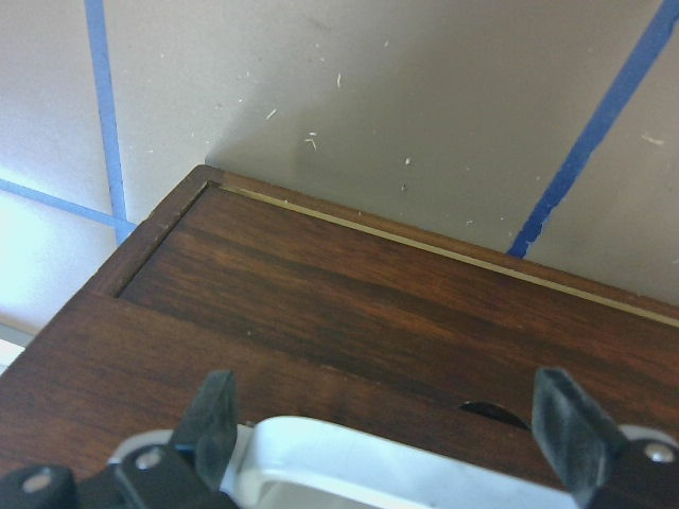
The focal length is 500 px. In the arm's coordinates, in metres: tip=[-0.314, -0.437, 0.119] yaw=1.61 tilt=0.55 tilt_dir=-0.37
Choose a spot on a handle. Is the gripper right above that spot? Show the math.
Handle: pixel (350, 451)
Where the gripper would land: (431, 175)
Gap right in the image: about -0.004 m
Gap up in the image: about -0.010 m
Image right, in the arm's axes = (cos(yaw), sin(yaw)) = (cos(1.61), sin(1.61)) = (-0.039, 0.999)
Image up, in the arm's axes = (-sin(yaw), cos(yaw)) = (-0.999, -0.039)
Move = gap right * image right + gap up * image up = -0.004 * (-0.039, 0.999) + (-0.010) * (-0.999, -0.039) = (0.010, -0.004) m
Target = tip + move = (-0.314, -0.437) + (0.010, -0.004) = (-0.304, -0.441) m
Distance to move = sqrt(0.010^2 + (-0.004)^2) = 0.011 m
Lined up (within 0.02 m)? 0.011 < 0.02, so yes
